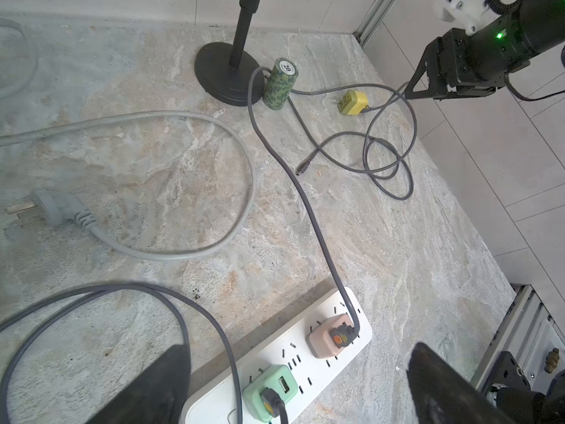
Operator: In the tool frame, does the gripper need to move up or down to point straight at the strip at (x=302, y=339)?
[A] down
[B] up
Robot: A
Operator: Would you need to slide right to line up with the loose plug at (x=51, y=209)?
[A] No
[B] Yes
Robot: A
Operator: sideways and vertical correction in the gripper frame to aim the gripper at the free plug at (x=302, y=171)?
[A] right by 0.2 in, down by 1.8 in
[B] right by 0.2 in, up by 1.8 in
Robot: A
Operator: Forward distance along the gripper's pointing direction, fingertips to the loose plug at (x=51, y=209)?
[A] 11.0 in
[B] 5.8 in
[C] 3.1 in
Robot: B
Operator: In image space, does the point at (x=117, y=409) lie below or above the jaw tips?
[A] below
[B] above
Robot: A
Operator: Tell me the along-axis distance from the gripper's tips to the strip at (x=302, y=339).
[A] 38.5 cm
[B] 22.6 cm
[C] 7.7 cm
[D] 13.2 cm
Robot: D
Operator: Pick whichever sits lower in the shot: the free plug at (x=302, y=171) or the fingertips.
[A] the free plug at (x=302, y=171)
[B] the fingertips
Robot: B
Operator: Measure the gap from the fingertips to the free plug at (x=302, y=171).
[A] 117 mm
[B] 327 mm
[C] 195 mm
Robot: B
